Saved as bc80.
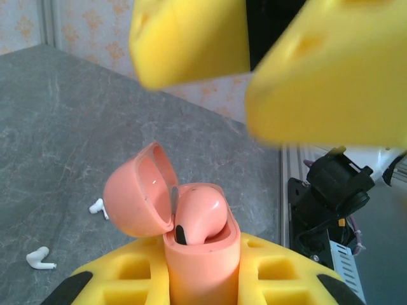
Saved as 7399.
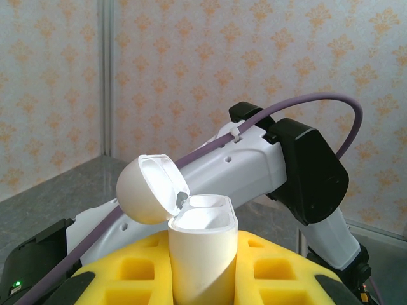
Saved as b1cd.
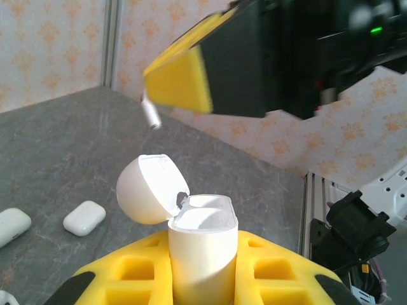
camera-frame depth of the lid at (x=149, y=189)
0.068 meters
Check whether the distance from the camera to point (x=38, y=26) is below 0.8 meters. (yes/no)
Yes
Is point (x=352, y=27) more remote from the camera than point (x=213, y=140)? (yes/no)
No
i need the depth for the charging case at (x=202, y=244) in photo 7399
0.066 meters
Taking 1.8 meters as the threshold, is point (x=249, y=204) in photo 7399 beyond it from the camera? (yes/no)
No
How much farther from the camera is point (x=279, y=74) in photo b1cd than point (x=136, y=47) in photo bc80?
0.066 meters
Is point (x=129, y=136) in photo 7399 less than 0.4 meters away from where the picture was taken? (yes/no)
No
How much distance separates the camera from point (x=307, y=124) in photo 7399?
0.701 meters
